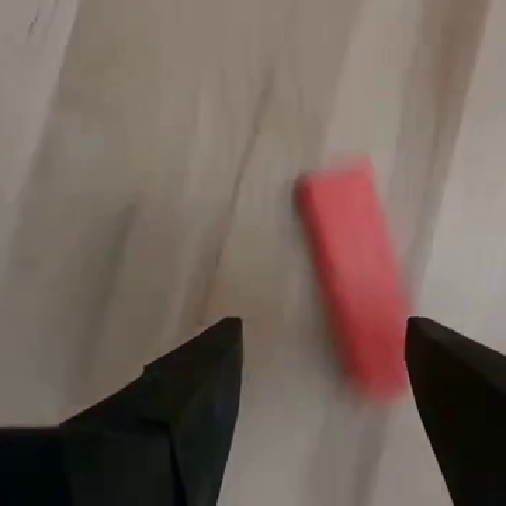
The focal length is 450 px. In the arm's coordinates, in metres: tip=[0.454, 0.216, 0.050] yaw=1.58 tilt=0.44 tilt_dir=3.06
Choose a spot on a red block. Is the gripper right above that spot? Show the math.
Red block: pixel (354, 270)
Spot straight below the gripper: (308, 317)
Error right in the image ≈ 0.014 m
Error up in the image ≈ 0.017 m
Image right, in the arm's axes = (cos(yaw), sin(yaw)) = (cos(1.58), sin(1.58)) = (-0.009, 1.000)
Image up, in the arm's axes = (-sin(yaw), cos(yaw)) = (-1.000, -0.009)
Move = error right × image right + error up × image up = 0.014 × (-0.009, 1.000) + 0.017 × (-1.000, -0.009) = (-0.017, 0.014) m
New position = tip + move = (0.454, 0.216) + (-0.017, 0.014) = (0.437, 0.230) m
Length of the move = √((-0.017)² + 0.014²) = 0.022 m
Lined up (within 0.02 m)? 0.022 ≥ 0.02, so no
